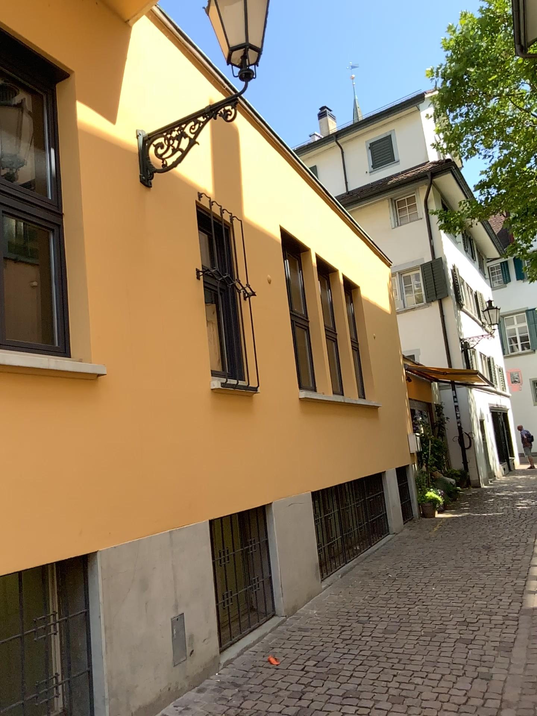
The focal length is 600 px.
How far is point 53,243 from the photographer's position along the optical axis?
384 centimetres

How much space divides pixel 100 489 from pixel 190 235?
230 centimetres

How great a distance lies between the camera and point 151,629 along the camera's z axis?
3699 millimetres

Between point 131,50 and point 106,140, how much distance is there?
0.99 meters

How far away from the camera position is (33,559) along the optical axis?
3.05 metres

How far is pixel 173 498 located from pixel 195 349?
3.97 ft

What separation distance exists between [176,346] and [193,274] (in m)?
0.73

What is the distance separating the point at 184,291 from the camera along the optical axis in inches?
187

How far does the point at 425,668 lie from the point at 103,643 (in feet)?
6.86

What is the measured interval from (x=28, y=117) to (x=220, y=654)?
4013mm

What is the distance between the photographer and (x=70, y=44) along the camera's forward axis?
399 cm

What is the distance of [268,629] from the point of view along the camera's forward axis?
16.3 ft

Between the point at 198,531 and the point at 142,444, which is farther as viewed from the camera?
the point at 198,531

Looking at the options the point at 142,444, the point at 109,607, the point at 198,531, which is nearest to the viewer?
the point at 109,607

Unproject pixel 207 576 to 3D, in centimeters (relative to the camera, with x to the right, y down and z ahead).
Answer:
(-46, 162, 437)

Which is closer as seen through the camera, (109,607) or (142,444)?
(109,607)

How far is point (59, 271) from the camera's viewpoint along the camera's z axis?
12.5ft

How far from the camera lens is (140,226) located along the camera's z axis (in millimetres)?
4355

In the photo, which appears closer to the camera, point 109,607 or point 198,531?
point 109,607

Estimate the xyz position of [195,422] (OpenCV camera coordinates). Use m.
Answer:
(-0.57, 0.51, 4.61)

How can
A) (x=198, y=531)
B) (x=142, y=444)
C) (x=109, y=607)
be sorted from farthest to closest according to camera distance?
1. (x=198, y=531)
2. (x=142, y=444)
3. (x=109, y=607)

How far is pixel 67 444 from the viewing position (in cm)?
335

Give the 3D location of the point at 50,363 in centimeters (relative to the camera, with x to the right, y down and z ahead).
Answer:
(-121, 4, 330)
